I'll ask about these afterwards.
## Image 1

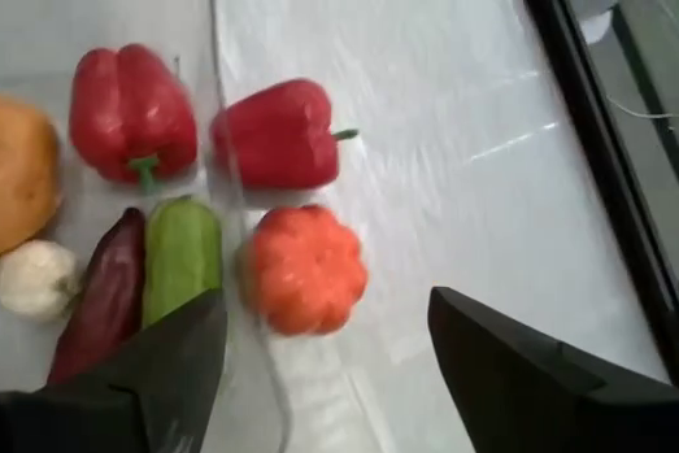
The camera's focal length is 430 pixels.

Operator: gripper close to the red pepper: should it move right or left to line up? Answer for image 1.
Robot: left
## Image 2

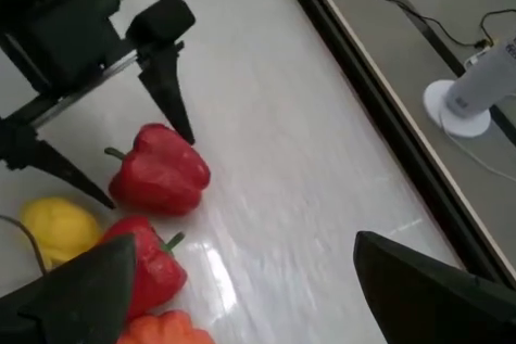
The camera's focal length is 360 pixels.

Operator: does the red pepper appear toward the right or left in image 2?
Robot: left
